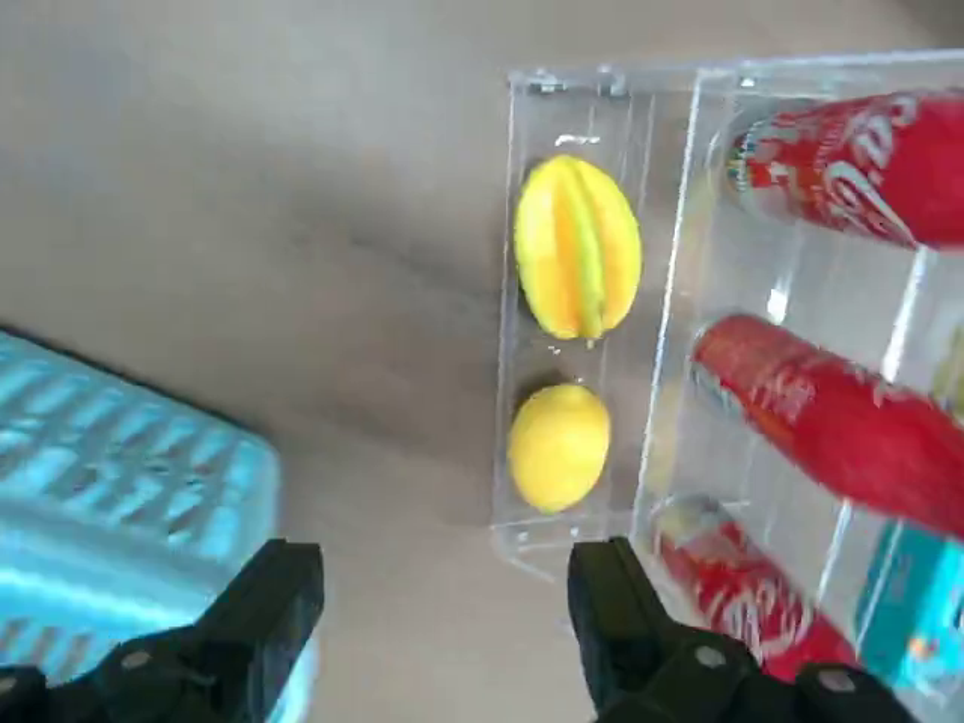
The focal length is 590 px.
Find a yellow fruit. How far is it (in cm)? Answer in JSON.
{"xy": [561, 428], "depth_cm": 35.4}
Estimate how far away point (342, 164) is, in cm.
32.6
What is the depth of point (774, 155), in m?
0.24
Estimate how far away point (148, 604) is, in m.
0.20
